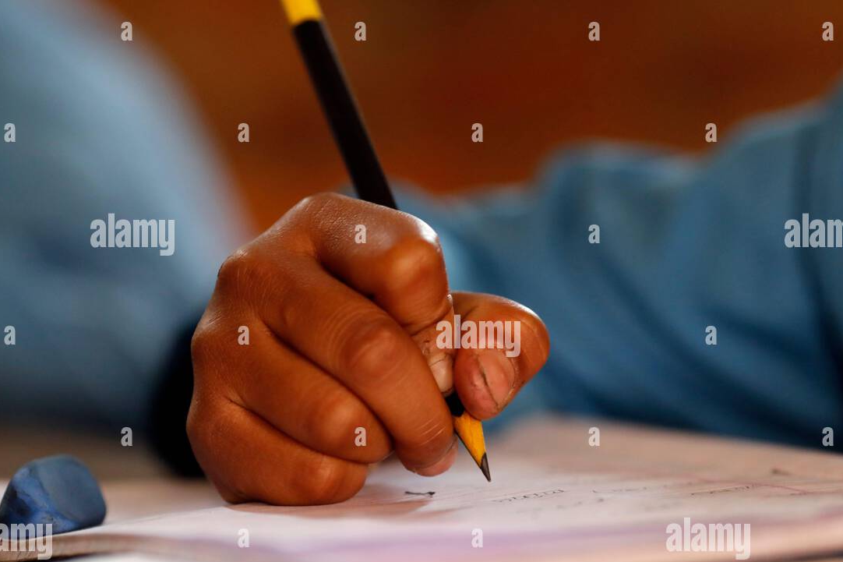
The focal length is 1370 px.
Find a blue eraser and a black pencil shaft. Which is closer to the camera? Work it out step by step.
Blue eraser: pixel (53, 496), depth ≈ 25.0 cm
Black pencil shaft: pixel (343, 114), depth ≈ 29.0 cm
Comparison: 25.0 < 29.0
Closer to the camera: blue eraser
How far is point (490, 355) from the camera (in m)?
0.248
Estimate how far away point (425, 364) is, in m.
0.244
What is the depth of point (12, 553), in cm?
22.4
